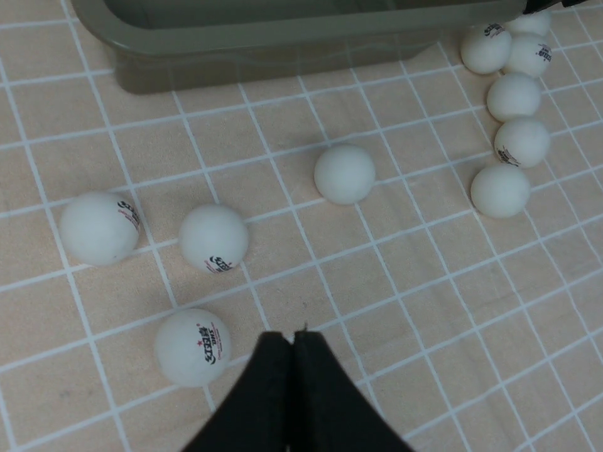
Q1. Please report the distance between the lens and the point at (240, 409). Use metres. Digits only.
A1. 0.084

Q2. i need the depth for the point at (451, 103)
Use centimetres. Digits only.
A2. 47.6

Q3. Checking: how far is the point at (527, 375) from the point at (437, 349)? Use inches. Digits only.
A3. 2.9

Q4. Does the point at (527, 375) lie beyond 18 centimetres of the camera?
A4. Yep.

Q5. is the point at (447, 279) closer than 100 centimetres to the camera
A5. Yep.

